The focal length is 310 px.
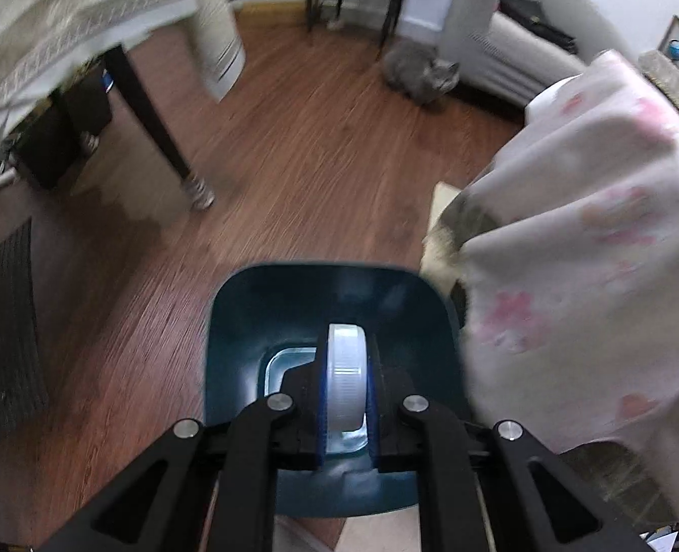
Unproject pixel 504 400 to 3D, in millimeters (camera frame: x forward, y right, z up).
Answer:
(199, 124, -96)

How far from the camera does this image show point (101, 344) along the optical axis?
0.479 metres

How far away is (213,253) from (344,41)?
3.750 ft

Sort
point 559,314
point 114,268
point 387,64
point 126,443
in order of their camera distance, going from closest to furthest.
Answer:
point 559,314, point 126,443, point 114,268, point 387,64

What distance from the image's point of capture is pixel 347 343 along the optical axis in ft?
0.356

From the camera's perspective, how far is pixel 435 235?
1.289ft

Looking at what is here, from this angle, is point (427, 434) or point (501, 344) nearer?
point (427, 434)

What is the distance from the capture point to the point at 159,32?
114.2cm

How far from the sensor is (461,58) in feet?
2.567

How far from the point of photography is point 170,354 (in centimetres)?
49.7

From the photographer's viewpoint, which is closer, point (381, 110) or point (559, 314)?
point (559, 314)

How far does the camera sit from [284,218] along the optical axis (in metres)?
0.646

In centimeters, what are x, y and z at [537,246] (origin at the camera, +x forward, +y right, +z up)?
(17.7, 13.2, 1.9)

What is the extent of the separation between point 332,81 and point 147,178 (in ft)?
2.214

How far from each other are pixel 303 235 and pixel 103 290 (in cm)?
45.9

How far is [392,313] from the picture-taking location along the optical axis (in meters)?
0.379

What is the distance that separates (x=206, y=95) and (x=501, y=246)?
1.004m

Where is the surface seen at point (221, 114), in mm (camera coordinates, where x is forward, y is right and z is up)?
(784, -352, 475)

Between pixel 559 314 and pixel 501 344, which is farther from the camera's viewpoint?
pixel 501 344

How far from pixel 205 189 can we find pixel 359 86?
2.145ft

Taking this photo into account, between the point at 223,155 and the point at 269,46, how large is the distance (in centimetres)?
72.4

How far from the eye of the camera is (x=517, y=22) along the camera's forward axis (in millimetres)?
717

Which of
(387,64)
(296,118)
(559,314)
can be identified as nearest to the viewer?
(559,314)
